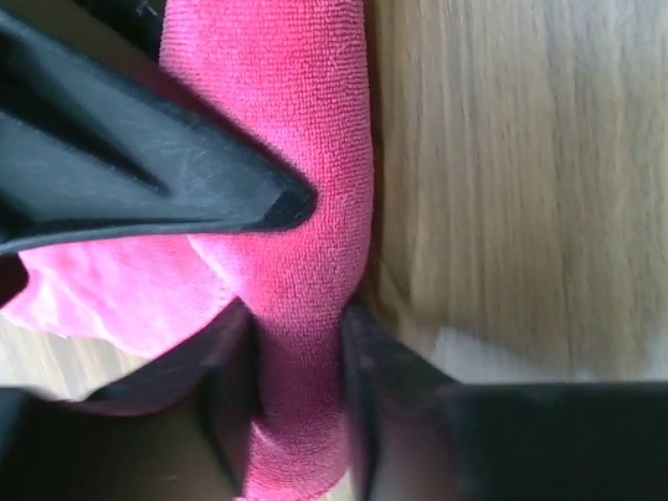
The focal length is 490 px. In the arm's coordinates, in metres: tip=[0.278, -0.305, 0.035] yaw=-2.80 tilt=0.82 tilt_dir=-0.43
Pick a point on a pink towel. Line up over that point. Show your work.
Pink towel: pixel (265, 15)
Where the gripper would land: (333, 280)
Gap right in the picture ≈ 0.007 m, after correcting for the viewing angle (in raw pixels, the point is left of the landing spot)
Gap up in the picture ≈ 0.078 m
Picture right, in the arm's axes = (cos(yaw), sin(yaw)) = (cos(-2.80), sin(-2.80)) = (-0.942, -0.335)
Picture up, in the arm's axes = (-sin(yaw), cos(yaw)) = (0.335, -0.942)
Move = gap right * picture right + gap up * picture up = 0.007 * (-0.942, -0.335) + 0.078 * (0.335, -0.942) = (0.020, -0.076) m
Target = tip + move = (0.278, -0.305) + (0.020, -0.076) = (0.298, -0.381) m
Distance to move = sqrt(0.020^2 + (-0.076)^2) = 0.079 m
Lined up before moving (within 0.02 m)? 0.079 >= 0.02, so no
